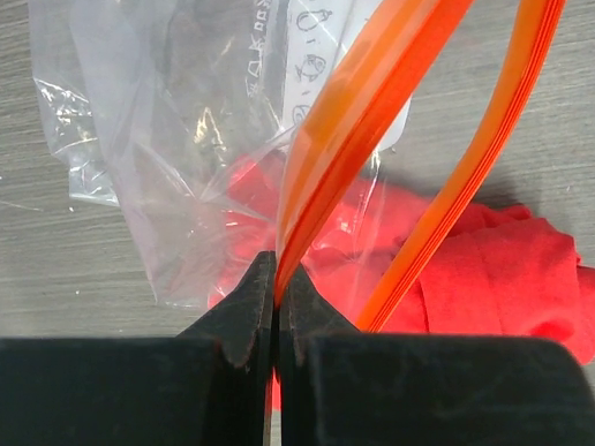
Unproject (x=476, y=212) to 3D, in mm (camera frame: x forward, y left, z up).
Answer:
(260, -102, 6)

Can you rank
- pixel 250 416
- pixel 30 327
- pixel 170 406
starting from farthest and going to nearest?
pixel 30 327 → pixel 250 416 → pixel 170 406

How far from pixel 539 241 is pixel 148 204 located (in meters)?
0.233

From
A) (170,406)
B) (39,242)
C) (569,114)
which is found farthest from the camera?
(39,242)

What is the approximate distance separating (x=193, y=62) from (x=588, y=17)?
210 millimetres

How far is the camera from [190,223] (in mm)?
297

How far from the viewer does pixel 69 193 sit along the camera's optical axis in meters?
0.310

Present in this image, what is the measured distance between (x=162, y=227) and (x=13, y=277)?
0.481ft

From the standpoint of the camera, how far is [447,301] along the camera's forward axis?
22.4 centimetres

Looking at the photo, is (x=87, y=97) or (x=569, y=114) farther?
(x=87, y=97)

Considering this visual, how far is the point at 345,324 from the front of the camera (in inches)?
3.51

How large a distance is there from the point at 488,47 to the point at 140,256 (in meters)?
0.260

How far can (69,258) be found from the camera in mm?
335

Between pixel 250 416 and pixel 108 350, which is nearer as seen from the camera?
pixel 108 350

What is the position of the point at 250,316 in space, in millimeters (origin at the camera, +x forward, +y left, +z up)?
(91, 9, -19)

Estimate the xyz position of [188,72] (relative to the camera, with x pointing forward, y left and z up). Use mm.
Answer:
(262, 64, 89)

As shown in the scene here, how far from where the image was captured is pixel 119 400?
3.1cm

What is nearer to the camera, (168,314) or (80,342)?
(80,342)

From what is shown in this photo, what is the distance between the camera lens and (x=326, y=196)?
0.116 m

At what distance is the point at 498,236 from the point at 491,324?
44 millimetres

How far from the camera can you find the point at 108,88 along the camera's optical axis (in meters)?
0.273

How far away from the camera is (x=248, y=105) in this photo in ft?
0.859

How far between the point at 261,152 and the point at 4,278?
0.247 meters
